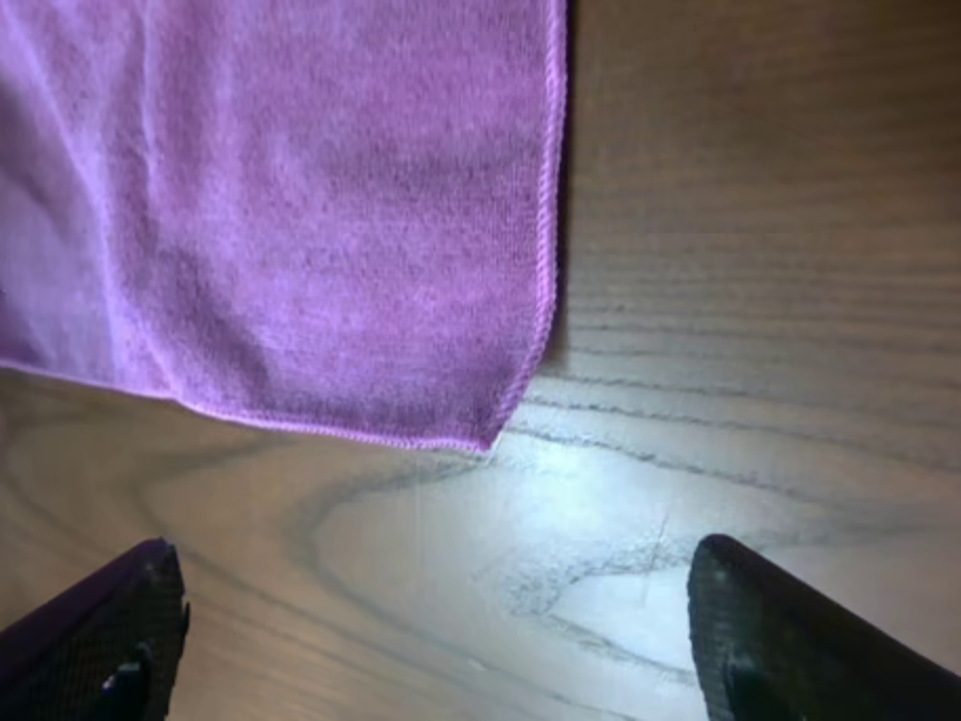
Give me the in-plane correction for aiming the gripper at the cloth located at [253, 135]. [metres]
Answer:
left: 0.059 meters / up: 0.039 meters
Please tell me the depth of the cloth as seen from the camera. [metres]
Answer:
0.226 meters
